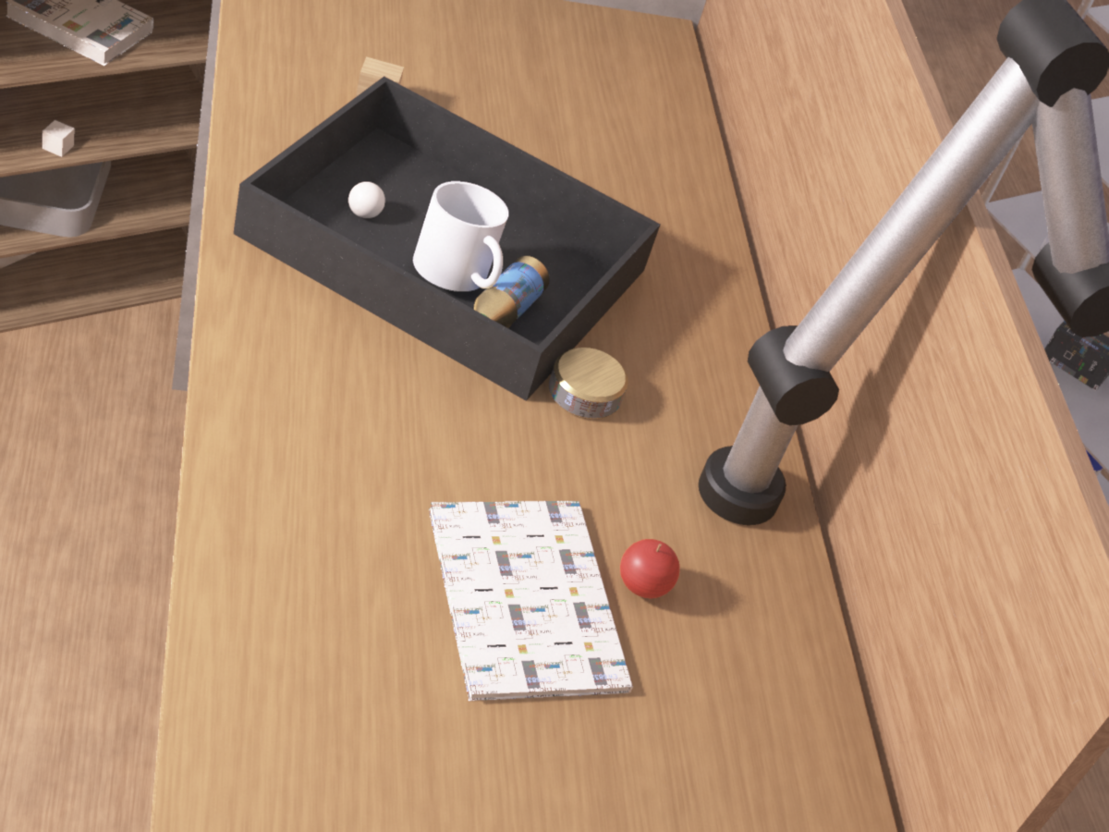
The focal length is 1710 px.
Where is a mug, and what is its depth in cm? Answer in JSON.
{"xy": [458, 242], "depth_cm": 192.2}
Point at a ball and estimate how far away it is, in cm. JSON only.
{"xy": [366, 200], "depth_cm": 201.3}
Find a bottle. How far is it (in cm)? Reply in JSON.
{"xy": [514, 291], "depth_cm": 193.9}
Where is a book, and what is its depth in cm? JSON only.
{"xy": [527, 600], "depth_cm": 168.3}
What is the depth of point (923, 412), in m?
1.667
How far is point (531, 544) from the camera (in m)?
1.734
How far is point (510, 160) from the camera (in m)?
2.097
